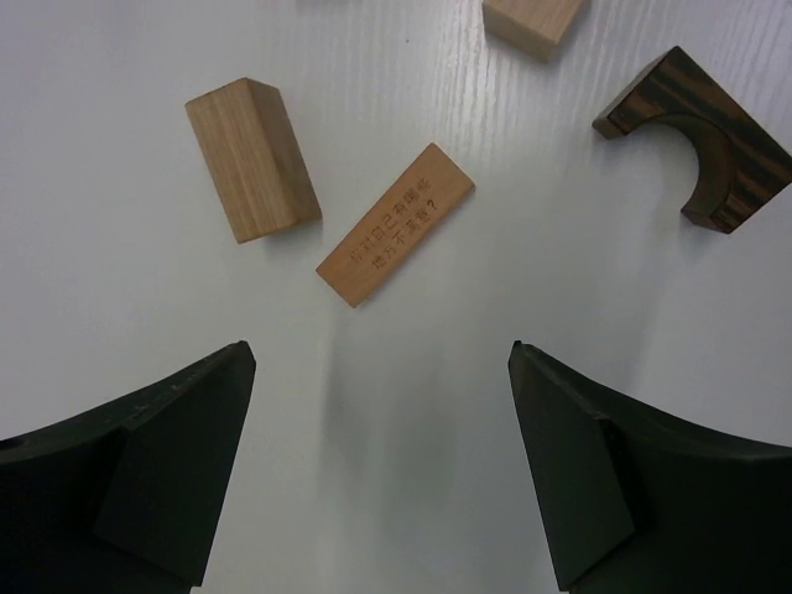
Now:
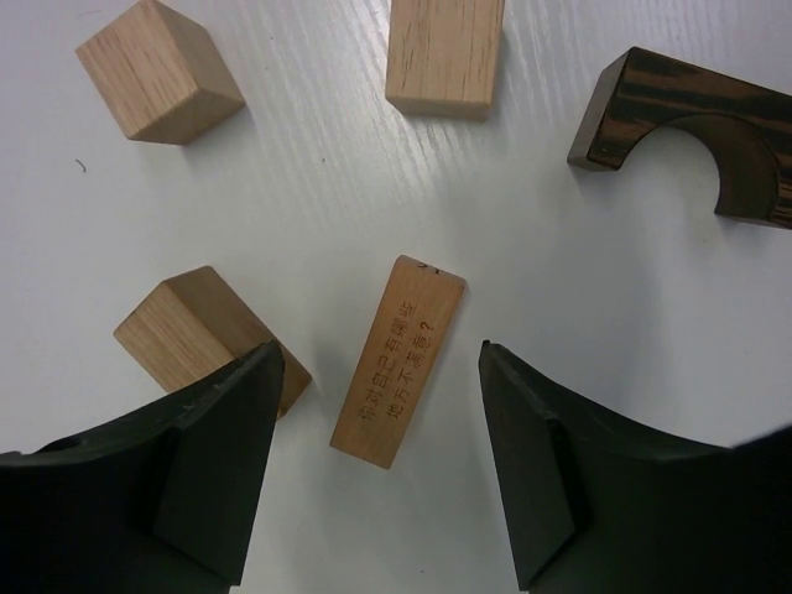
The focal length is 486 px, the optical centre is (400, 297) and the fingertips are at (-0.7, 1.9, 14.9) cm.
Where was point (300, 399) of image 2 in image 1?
[306, 223]
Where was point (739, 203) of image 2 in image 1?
[700, 202]
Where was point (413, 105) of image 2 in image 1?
[499, 23]
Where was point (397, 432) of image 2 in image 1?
[373, 280]
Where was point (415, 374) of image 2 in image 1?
[407, 239]
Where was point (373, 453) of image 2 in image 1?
[348, 290]
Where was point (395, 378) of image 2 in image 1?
[390, 236]
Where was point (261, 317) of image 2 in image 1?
[302, 149]
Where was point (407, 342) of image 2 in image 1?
[412, 211]
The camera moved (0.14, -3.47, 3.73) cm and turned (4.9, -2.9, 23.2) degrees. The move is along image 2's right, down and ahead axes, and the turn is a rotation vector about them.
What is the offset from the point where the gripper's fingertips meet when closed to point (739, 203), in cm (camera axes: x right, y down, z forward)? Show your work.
Match in image 1: (700, 202)
Lens distortion: small
Without the rotation = (700, 202) rotated by (-4.9, 2.9, -23.2) degrees = (672, 126)
Parallax in y = 126 - 203 = -77 px
Pixels from centre = 126 - 297 = -171 px
Depth = (focal length × move down - pixels from centre × move ahead) / parallax = (486 × (-3.47) - (-171) × 3.73) / (-77) = (-1686.42 - (-637.83)) / (-77) = -1048.59 / (-77) = 13.6 cm
Right of the camera = (x - centre x) × depth / focal length = (739 - 400) × 13.6 / 486 = 9.5 cm
Down from the camera = (y - centre y) × depth / focal length = (203 - 297) × 13.6 / 486 = -2.6 cm
Offset = (right, down, depth) - fingertips = (9.5, -2.6, 13.6) - (-0.7, 1.9, 14.9) = (10.2, -4.5, -1.3) cm
If I closed now, would that point be between the fingertips? no
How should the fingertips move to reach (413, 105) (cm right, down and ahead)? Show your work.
Match in image 1: (499, 23)
Lens distortion: small
Without the rotation = (499, 23) rotated by (-4.9, 2.9, -23.2) degrees = (415, 52)
Parallax in y = 52 - 105 = -53 px
Pixels from centre = 52 - 297 = -245 px
Depth = (focal length × move down - pixels from centre × move ahead) / parallax = (486 × (-3.47) - (-245) × 3.73) / (-53) = (-1686.42 - (-913.85)) / (-53) = -772.57 / (-53) = 14.6 cm
Right of the camera = (x - centre x) × depth / focal length = (413 - 400) × 14.6 / 486 = 0.4 cm
Down from the camera = (y - centre y) × depth / focal length = (105 - 297) × 14.6 / 486 = -5.8 cm
Offset = (right, down, depth) - fingertips = (0.4, -5.8, 14.6) - (-0.7, 1.9, 14.9) = (1.1, -7.7, -0.3) cm
If I closed now, would that point be between the fingertips? no
